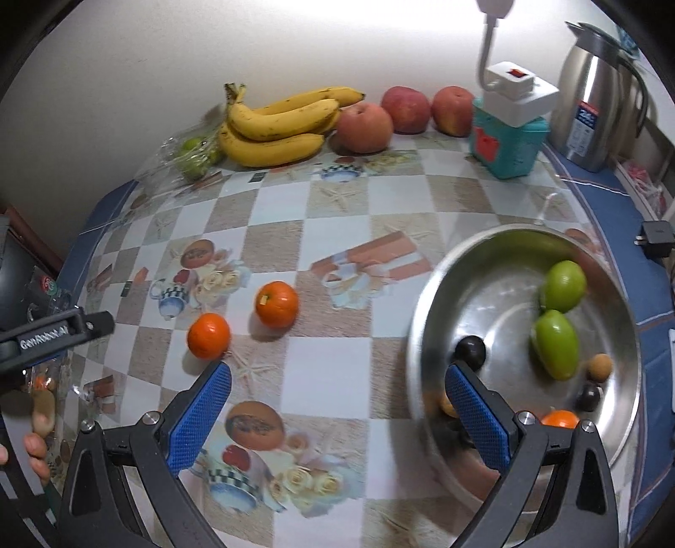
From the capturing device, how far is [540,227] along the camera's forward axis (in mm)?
172

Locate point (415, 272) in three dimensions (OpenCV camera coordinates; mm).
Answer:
(67, -15, 211)

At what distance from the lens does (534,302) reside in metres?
0.176

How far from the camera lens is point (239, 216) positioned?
0.928 feet

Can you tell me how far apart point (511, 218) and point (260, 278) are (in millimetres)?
264

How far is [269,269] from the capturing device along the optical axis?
24.0cm

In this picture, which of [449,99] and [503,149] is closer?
[503,149]

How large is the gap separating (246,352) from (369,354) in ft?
0.337

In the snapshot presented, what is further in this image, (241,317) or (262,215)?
(262,215)

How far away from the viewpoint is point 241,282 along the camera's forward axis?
0.783ft

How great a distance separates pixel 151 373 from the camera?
0.210m

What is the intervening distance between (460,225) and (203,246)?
28.2 centimetres

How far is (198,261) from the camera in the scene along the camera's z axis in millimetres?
265

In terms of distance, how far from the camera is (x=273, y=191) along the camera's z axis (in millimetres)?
291

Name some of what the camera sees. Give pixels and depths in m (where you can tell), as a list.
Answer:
- steel thermos [590,97]
- teal box [506,147]: 0.209 m
- partly hidden orange fruit [559,419]
- steel bowl [426,337]: 0.159 m

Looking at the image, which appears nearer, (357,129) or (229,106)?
(357,129)

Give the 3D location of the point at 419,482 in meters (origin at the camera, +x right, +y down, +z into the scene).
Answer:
(0.058, 0.133, 0.135)

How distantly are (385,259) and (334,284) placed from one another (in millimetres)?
49
